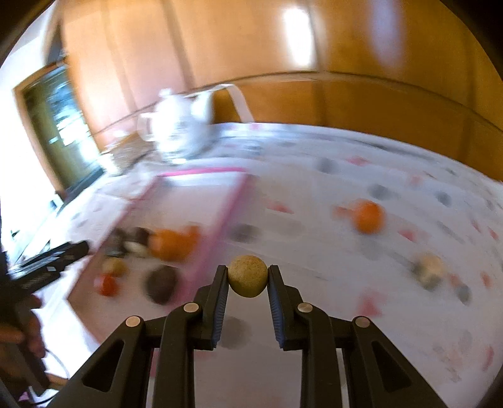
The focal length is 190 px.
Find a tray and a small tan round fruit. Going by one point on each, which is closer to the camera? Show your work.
Tray: pixel (226, 213), depth ≈ 22.4 cm
Small tan round fruit: pixel (247, 279), depth ≈ 10.3 cm
Compare the depths: 10.3 < 22.4
Answer: small tan round fruit
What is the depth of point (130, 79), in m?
0.523
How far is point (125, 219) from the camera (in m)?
0.279
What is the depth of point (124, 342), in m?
0.050
